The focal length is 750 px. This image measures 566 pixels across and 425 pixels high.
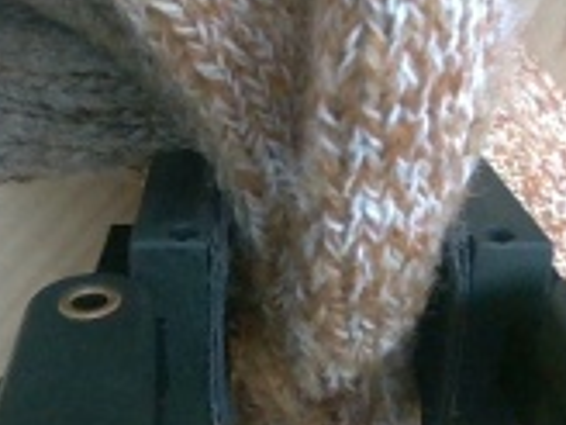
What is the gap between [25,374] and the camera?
62 mm

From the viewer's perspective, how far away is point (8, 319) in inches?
6.28

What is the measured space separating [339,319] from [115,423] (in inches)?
1.17

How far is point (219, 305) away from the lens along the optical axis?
3.21 inches

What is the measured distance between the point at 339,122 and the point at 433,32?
0.01 m

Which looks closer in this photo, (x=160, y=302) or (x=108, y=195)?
(x=160, y=302)

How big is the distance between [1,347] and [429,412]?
0.343 ft

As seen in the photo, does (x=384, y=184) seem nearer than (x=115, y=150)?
Yes

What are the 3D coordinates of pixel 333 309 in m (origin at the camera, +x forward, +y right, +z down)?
(0.080, 0.005, 0.010)

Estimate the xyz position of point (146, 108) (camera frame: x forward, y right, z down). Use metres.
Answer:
(0.104, -0.019, -0.015)

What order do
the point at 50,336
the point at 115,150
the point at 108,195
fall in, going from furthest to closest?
the point at 108,195
the point at 115,150
the point at 50,336

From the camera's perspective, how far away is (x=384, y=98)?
2.76 inches

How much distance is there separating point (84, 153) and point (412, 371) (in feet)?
0.19

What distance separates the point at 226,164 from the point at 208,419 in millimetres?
28

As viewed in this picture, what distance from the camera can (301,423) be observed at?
0.09 m

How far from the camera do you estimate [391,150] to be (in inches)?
2.83

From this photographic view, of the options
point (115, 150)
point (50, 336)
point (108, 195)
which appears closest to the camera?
point (50, 336)

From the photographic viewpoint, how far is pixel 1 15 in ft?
0.35

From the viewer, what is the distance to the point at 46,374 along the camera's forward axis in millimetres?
63

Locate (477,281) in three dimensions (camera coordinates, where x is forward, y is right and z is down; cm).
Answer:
(7.8, 2.0, 0.7)

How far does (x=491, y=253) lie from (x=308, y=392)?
0.03 meters

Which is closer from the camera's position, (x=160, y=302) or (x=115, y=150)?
(x=160, y=302)

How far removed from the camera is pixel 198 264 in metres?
0.08
